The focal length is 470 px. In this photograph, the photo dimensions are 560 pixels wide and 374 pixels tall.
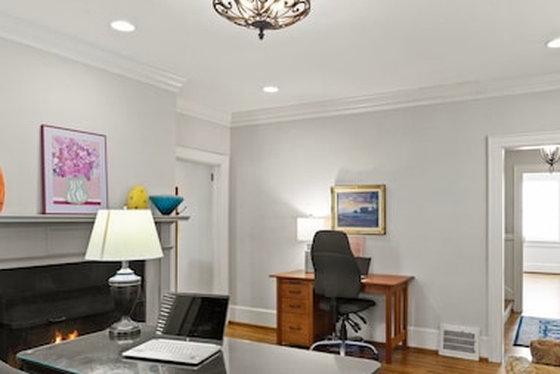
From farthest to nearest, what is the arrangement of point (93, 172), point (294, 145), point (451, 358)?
point (294, 145), point (451, 358), point (93, 172)

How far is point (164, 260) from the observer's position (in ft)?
12.8

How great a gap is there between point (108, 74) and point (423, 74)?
2.61m

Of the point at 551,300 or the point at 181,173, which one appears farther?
the point at 551,300

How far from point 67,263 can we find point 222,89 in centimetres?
225

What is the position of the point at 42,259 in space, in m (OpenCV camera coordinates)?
(-1.54, 0.48, 3.05)

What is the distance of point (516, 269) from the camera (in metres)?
6.53

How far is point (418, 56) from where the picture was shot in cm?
370

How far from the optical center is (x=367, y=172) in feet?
16.2

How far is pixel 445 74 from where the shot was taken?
4144mm

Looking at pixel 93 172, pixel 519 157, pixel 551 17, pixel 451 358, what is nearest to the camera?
pixel 551 17

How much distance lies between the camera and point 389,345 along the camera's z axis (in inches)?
163

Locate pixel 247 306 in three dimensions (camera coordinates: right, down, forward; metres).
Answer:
(-0.39, 1.46, 5.59)

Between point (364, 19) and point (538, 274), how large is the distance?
9.77 m

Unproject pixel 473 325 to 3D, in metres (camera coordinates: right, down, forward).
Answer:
(1.82, 1.31, 4.25)

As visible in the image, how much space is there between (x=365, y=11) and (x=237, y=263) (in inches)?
142

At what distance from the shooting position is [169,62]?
3.88 metres

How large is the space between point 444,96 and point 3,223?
12.5 ft

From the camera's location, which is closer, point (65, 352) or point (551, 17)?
point (65, 352)

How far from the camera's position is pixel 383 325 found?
4679 millimetres

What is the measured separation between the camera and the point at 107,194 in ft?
11.8

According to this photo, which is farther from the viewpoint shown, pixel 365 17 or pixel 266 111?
pixel 266 111

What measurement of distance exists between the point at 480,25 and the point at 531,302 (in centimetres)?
575
